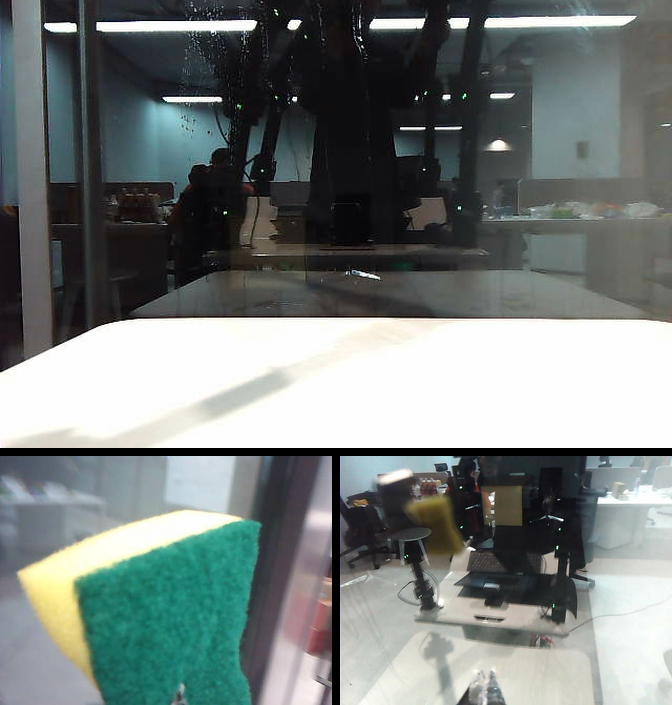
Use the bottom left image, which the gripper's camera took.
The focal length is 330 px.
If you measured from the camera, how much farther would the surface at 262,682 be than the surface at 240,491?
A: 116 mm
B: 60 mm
A
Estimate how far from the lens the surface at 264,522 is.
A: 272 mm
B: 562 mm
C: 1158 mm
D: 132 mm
B
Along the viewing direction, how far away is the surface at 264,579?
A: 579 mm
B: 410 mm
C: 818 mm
A
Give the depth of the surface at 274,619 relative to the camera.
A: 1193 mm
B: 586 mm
B
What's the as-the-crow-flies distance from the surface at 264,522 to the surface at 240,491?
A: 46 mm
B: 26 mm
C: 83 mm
C
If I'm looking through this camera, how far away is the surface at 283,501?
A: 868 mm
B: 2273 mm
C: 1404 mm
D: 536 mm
D
